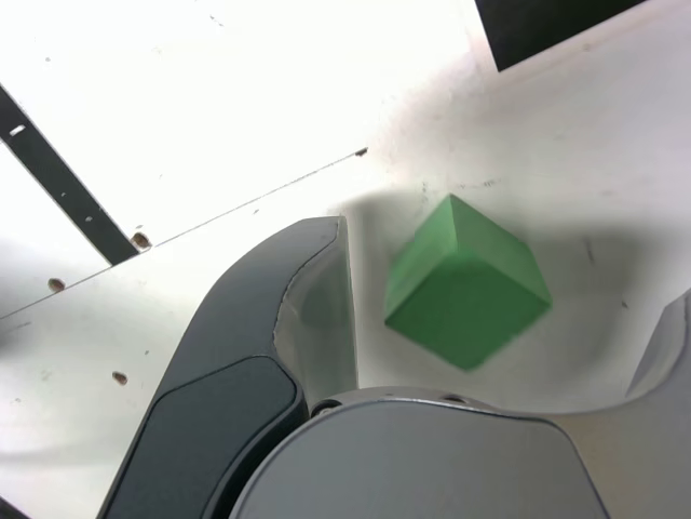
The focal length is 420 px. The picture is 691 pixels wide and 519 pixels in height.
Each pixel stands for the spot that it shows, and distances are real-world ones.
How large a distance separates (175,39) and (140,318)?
0.459 feet

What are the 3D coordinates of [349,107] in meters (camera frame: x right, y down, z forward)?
(0.003, -0.054, 0.150)

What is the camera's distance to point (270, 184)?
0.170 metres

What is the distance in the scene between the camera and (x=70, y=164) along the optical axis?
0.180 metres

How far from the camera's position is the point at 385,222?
17.1 cm

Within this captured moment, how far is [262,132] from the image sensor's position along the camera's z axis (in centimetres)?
16.0

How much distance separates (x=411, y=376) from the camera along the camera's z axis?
212 millimetres

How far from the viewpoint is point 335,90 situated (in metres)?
0.148

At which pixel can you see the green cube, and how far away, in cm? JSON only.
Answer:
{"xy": [470, 293], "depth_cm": 13.5}

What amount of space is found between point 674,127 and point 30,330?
0.318 meters

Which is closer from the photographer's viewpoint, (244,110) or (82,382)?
(244,110)

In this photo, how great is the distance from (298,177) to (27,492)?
384mm

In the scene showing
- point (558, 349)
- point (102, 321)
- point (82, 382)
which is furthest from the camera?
point (82, 382)

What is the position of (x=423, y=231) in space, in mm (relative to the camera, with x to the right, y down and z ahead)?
(32, -11, 164)

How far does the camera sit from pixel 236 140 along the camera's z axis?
0.534 ft

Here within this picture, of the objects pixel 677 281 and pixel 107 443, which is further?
pixel 107 443

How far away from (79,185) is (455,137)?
0.161 m

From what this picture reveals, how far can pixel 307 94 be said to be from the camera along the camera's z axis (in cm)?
15.0
